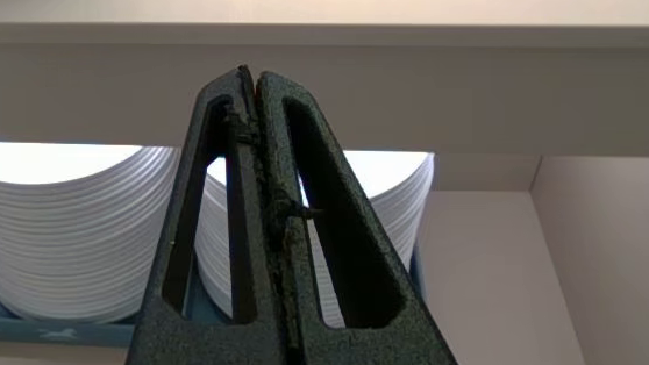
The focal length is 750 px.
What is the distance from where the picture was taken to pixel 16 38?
40.7cm

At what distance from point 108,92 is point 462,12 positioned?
207 mm

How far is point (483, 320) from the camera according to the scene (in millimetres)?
891

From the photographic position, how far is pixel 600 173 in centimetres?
83.3

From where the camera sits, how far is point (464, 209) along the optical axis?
99.8 centimetres

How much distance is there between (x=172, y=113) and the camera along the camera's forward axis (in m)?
0.453

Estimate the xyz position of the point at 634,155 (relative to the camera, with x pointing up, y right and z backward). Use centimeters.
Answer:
(1.8, 18.6, -50.6)

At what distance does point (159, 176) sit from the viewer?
73.3 centimetres

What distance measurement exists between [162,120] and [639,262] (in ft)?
1.616

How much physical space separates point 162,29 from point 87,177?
295 mm

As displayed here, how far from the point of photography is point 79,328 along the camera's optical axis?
79.0cm

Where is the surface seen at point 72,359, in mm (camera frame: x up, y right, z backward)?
(-193, -275, -804)

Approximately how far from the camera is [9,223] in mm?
688

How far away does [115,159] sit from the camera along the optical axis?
677 millimetres

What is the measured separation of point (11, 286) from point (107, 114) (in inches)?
15.47

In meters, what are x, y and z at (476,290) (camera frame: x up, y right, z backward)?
(-0.121, 0.166, -0.917)

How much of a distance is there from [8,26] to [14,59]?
24mm
